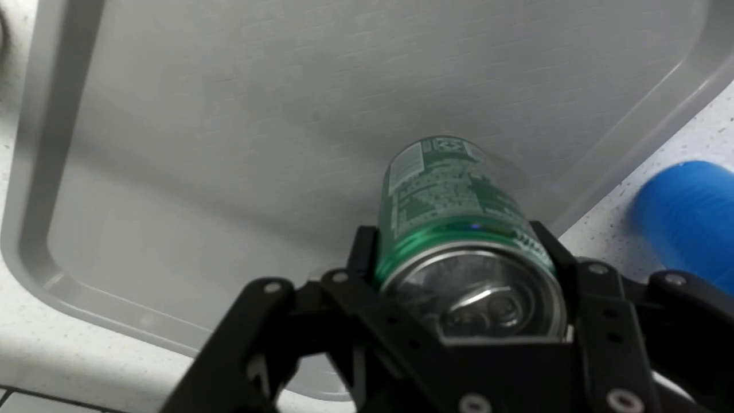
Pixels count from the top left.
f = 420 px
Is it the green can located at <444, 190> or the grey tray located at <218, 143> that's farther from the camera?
The grey tray
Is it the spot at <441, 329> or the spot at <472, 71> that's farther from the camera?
The spot at <472, 71>
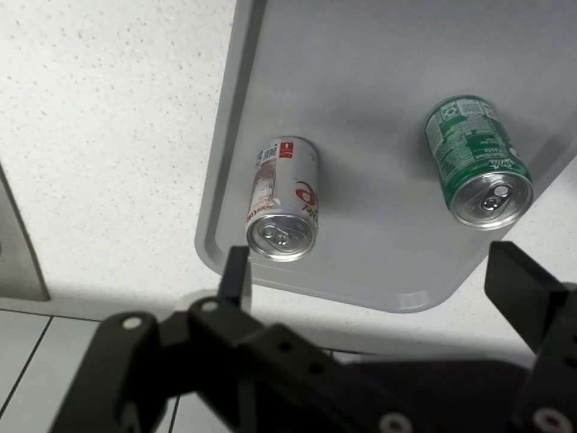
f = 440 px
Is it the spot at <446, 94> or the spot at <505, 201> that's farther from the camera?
The spot at <446, 94>
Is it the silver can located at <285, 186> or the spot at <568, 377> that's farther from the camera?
The silver can located at <285, 186>
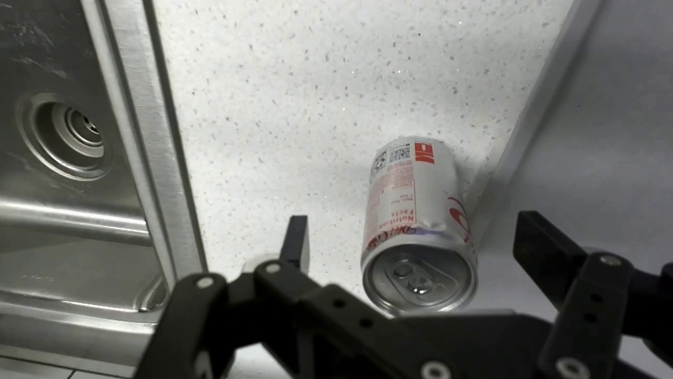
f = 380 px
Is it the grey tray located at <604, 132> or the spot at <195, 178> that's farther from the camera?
The spot at <195, 178>
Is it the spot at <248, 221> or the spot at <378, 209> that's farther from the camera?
The spot at <248, 221>
